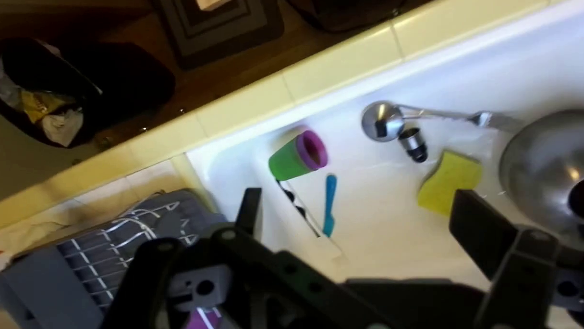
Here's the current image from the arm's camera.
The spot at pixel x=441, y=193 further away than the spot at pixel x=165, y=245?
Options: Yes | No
Yes
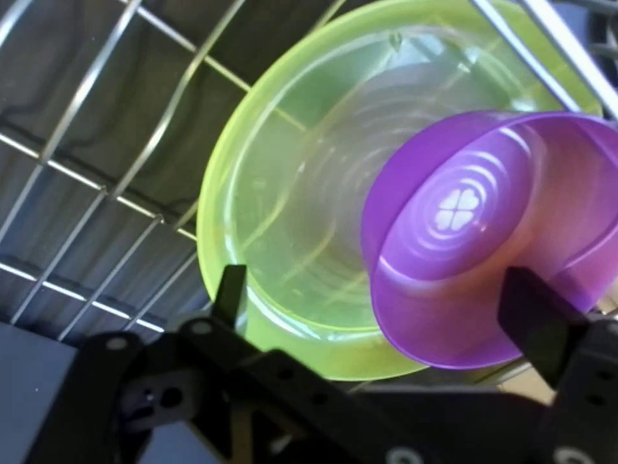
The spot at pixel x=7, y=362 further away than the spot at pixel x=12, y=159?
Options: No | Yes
Yes
